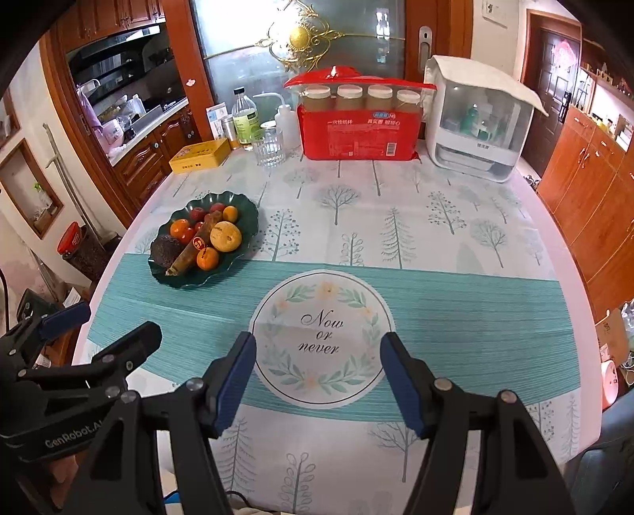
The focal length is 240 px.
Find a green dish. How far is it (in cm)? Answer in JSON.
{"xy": [194, 276], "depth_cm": 38.2}
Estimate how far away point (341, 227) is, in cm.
42.9
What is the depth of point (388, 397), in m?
0.267
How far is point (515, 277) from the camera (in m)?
0.338
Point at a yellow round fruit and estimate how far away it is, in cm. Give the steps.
Position in the image: (225, 235)
Endpoints: (216, 249), (235, 225)
Apparent size = √((235 - 216)² + (249 - 225)²) = 31 px
Physical size ≈ 5.1 cm
Depth = focal length · physical size / apparent size = 240 · 5.1 / 31 = 39.5 cm
